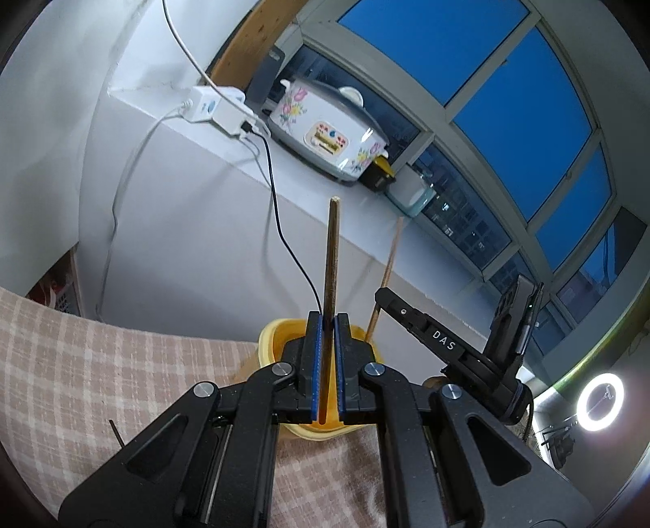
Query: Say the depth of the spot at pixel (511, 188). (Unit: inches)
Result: 42 in
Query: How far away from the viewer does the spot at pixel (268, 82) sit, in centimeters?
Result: 77 cm
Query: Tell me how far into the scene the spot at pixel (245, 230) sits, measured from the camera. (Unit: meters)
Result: 0.33 m
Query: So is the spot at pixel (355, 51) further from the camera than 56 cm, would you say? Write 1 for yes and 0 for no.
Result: 1
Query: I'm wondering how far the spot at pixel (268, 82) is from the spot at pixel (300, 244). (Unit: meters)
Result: 0.80 m
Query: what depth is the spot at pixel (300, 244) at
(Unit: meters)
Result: 0.34 m
